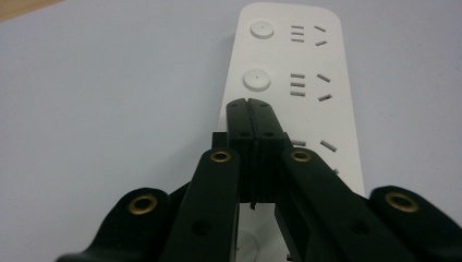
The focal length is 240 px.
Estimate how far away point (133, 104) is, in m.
0.163
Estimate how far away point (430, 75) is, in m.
0.173
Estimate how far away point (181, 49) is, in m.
0.190
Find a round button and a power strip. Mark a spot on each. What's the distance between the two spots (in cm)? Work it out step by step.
Round button: pixel (262, 30), depth ~ 15.0 cm
Power strip: pixel (288, 72), depth ~ 13.4 cm
Offset in the image plane ~ 3.3 cm
Depth offset = 15.0 - 13.4 = 1.6 cm
Distance = sqrt(offset in the image plane**2 + depth offset**2) = sqrt(3.3**2 + 1.6**2) = 3.7 cm
